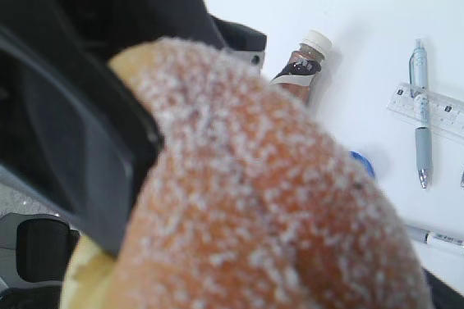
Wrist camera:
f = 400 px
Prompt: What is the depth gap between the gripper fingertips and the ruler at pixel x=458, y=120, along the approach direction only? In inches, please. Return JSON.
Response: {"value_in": 9.5}

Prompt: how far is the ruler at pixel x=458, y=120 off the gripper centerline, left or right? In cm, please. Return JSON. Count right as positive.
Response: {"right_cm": 17.8}

